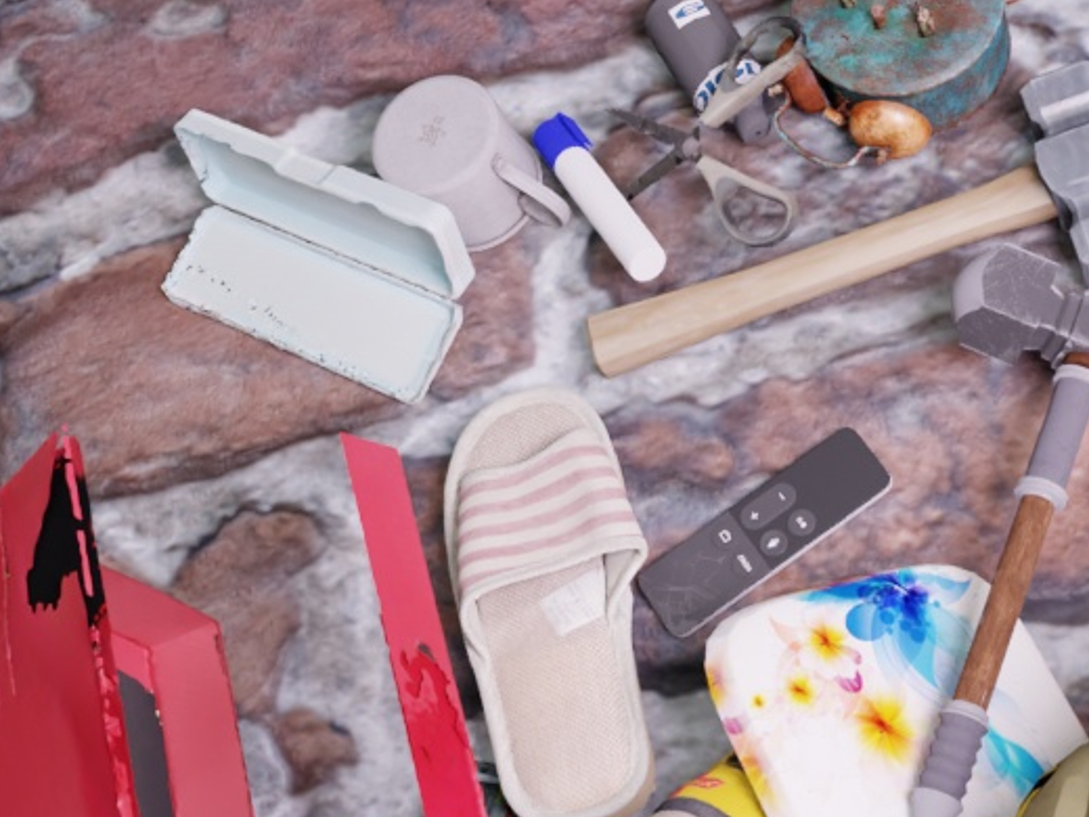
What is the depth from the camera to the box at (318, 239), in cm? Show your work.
Opposite edges: (180, 146), (474, 268)
Actual span parallel to the image plane ≈ 18.8 cm
Apparent span = √((474 − 180)² + (268 − 146)²) = 318 px
Focal length ≈ 1920 px
Distance from the camera = focal length × actual span ÷ apparent span = 1920 × 18.8 ÷ 318 = 113.5 cm
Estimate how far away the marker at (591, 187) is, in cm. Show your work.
Opposite edges: (545, 120), (654, 280)
Actual span parallel to the image plane ≈ 11.2 cm
Apparent span = √((654 − 545)² + (280 − 120)²) = 194 px
Distance from the camera = focal length × actual span ÷ apparent span = 1920 × 11.2 ÷ 194 = 110.8 cm
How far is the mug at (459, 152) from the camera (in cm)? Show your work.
Opposite edges: (398, 94), (512, 236)
Actual span parallel to the image plane ≈ 10.7 cm
Apparent span = √((512 − 398)² + (236 − 94)²) = 182 px
Distance from the camera = focal length × actual span ÷ apparent span = 1920 × 10.7 ÷ 182 = 112.9 cm
